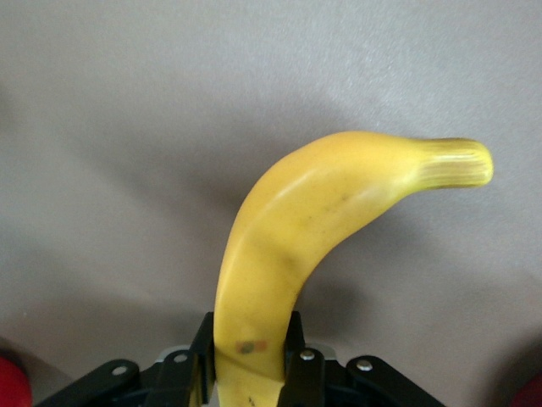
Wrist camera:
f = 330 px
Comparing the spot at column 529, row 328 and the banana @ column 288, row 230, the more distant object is the spot at column 529, row 328.
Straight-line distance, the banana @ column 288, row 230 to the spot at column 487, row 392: 13.8 centimeters.
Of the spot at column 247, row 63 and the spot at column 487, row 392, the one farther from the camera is the spot at column 487, row 392.
